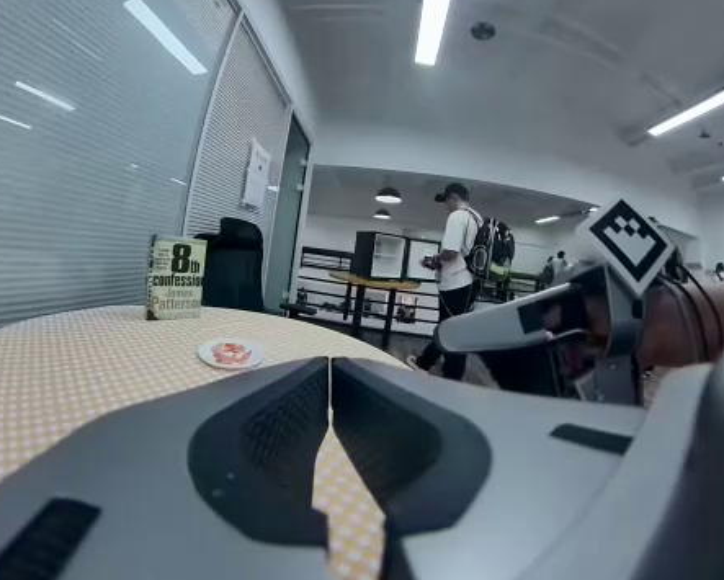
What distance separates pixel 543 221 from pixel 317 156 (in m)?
4.812

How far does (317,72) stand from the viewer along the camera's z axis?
7.406 ft

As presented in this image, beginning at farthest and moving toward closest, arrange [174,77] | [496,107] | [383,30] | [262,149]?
[496,107]
[383,30]
[262,149]
[174,77]

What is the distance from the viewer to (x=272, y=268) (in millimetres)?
2489

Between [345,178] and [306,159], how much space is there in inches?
59.86

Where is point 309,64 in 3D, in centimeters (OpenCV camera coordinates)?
(-49.1, -245.2, 196.1)

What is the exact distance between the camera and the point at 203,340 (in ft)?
1.808

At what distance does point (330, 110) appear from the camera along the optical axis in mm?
2690

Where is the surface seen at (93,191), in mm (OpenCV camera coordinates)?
(-837, -270, 460)

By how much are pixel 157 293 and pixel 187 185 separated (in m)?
0.646

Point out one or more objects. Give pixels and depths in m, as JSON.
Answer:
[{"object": "plate", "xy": [231, 356], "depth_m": 0.508}]

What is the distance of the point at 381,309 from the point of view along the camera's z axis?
3.547 meters

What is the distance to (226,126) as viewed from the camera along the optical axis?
1.049 metres

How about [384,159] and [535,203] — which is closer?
[384,159]

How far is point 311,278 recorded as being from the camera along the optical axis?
142.32 inches

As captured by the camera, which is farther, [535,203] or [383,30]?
[535,203]

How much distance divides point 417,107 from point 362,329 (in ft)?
9.817

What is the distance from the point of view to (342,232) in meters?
4.437
